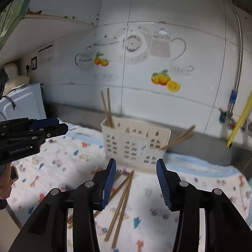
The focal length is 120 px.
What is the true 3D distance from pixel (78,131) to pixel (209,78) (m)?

Approximately 0.568 m.

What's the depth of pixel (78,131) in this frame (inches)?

It's 20.6 in away.

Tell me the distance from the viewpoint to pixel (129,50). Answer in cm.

The camera is 34.5 cm from pixel (129,50).

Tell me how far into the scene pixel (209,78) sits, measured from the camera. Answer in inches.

It's 11.4 in away.

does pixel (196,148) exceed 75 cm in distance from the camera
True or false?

false

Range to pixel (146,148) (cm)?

Looks like 31.1 cm.

